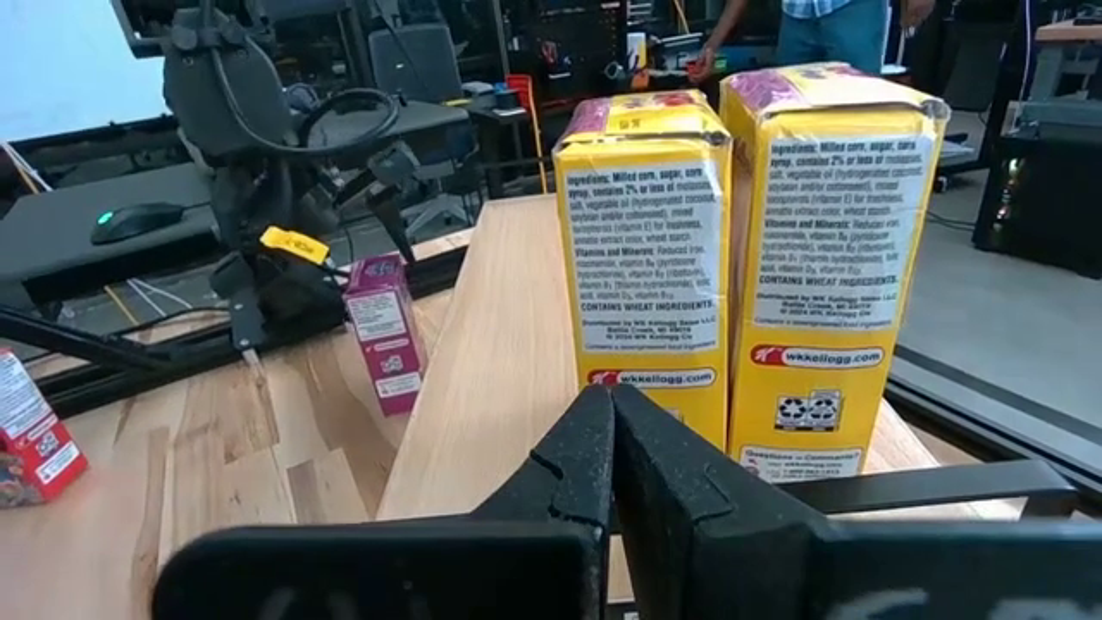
A gripper closing on the magenta box at (376,293) needs an opening of about 45 mm.
The depth of the red box at (43,462) is 439 mm.
A ruler laid along the magenta box at (376,293) would read about 138 mm.
From the lens, the magenta box at (376,293) is about 439 mm away.
